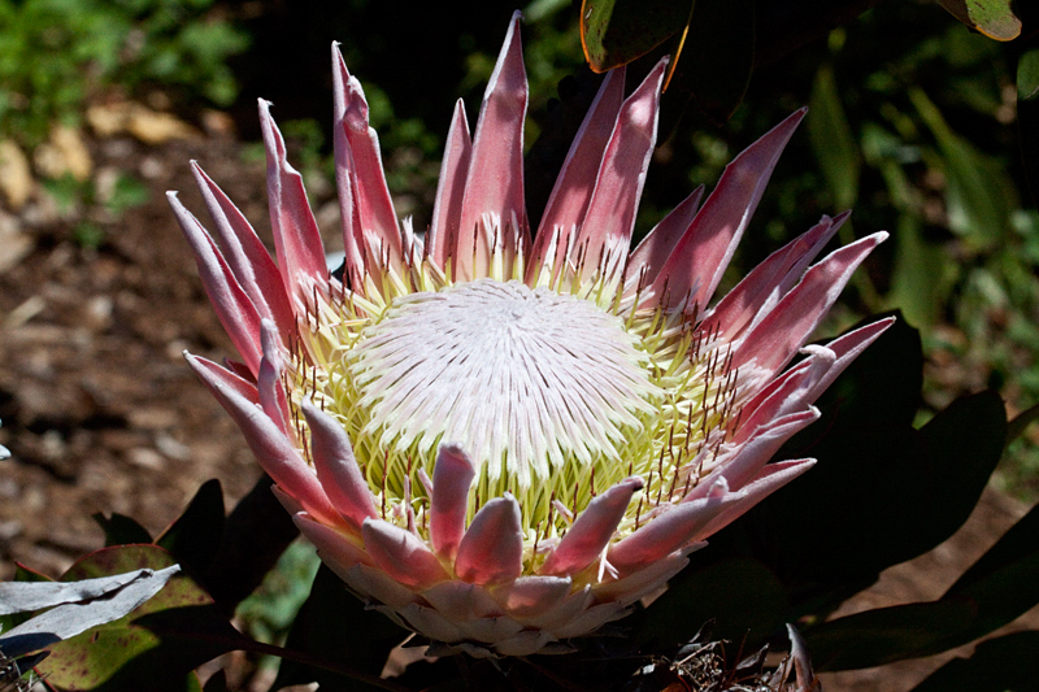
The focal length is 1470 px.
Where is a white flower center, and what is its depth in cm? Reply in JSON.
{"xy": [503, 378], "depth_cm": 39.1}
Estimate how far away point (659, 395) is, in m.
0.413
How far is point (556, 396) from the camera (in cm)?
39.5
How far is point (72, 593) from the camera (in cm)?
34.9
